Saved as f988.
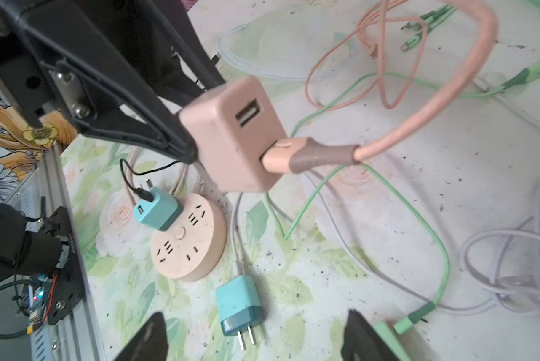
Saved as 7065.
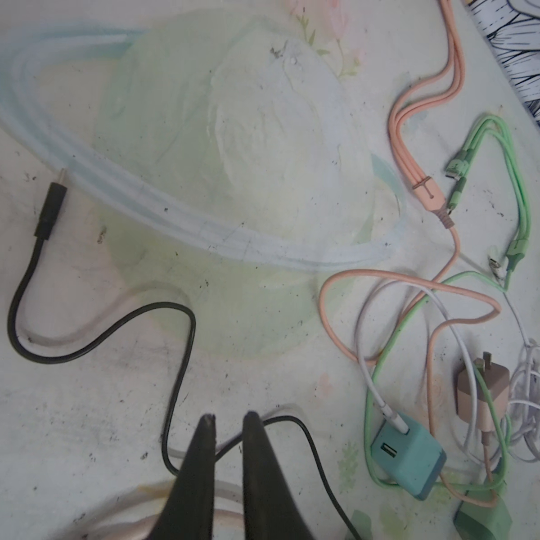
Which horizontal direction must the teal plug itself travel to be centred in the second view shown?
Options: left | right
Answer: left
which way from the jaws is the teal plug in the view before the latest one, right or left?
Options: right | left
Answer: left
